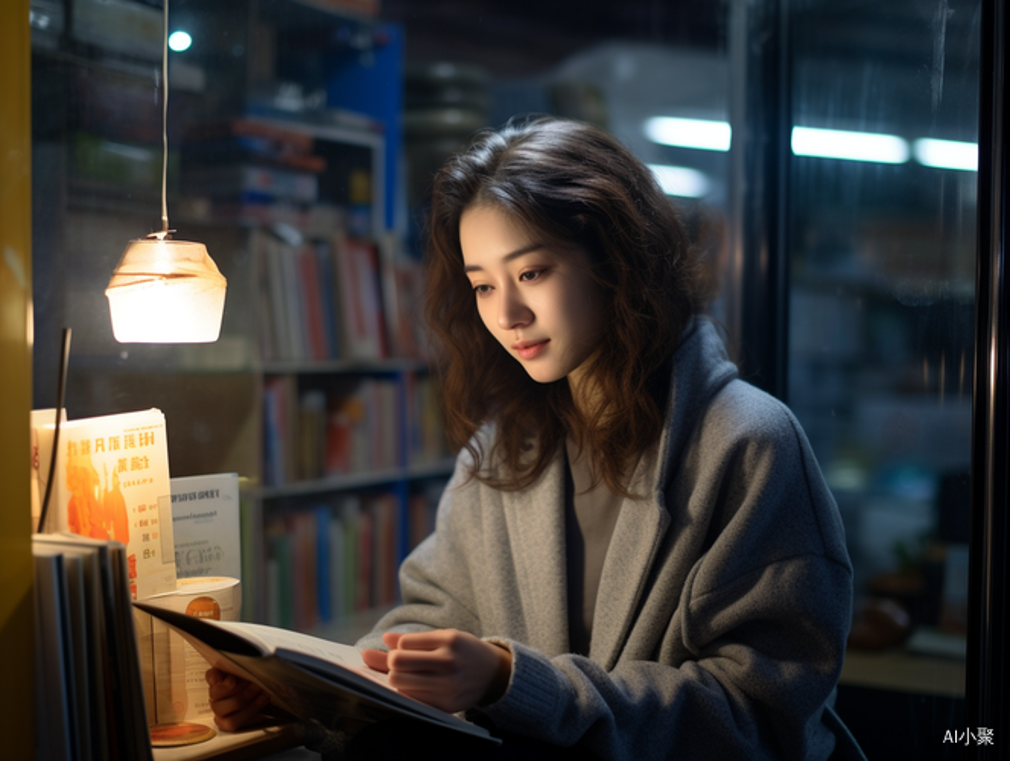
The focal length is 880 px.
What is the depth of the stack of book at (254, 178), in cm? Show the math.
Edges: (181, 167), (327, 167)
Physical size: about 37.5 cm
Size in pixels = 327 - 181 = 146 px
Distance = focal length * physical size / size in pixels = 880 * 37.5 / 146 = 226.0 cm
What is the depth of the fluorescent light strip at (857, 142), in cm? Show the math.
Edges: (791, 140), (908, 150)
Physical size: about 22.6 cm
Size in pixels = sqrt((908 - 791)^2 + (150 - 140)^2) = 117 px
Distance = focal length * physical size / size in pixels = 880 * 22.6 / 117 = 170.0 cm
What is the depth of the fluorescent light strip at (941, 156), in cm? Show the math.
Edges: (913, 150), (977, 156)
Physical size: about 9.8 cm
Size in pixels = sqrt((977 - 913)^2 + (156 - 150)^2) = 64 px
Distance = focal length * physical size / size in pixels = 880 * 9.8 / 64 = 134.8 cm
